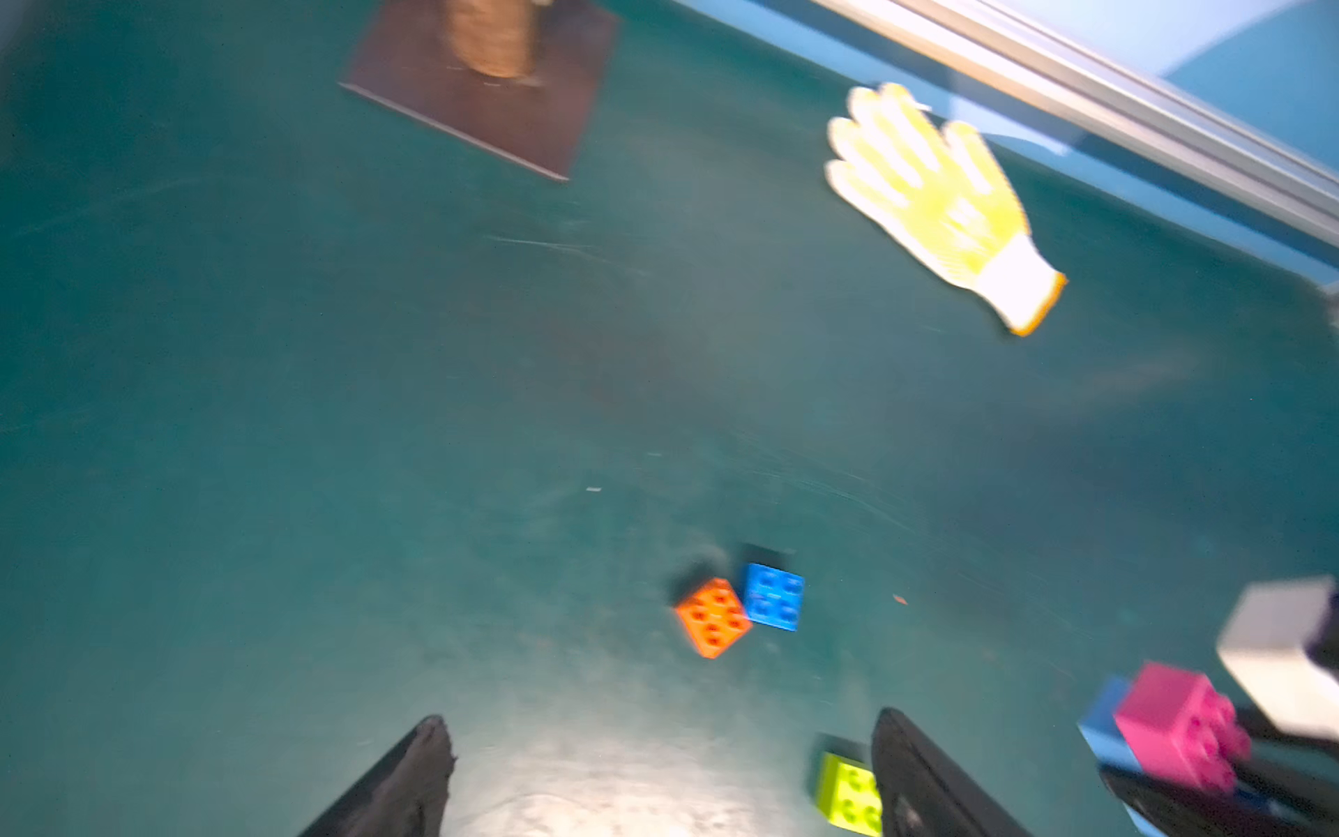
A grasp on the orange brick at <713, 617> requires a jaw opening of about 1.4 inches.
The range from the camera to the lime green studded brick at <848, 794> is 10.8 inches.
